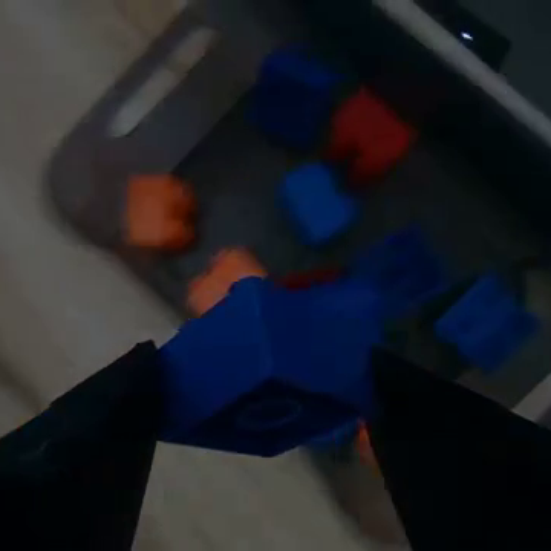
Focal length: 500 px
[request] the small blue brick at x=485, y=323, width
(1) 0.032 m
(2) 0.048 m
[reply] (1)
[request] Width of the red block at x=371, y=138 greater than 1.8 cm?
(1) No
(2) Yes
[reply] (2)
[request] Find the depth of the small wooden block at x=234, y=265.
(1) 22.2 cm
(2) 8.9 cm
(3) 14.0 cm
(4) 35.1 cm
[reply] (1)
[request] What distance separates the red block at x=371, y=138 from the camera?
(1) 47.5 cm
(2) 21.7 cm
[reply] (2)
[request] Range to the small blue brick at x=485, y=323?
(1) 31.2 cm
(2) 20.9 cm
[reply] (2)
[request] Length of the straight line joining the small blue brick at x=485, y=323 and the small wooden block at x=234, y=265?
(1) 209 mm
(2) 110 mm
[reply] (2)
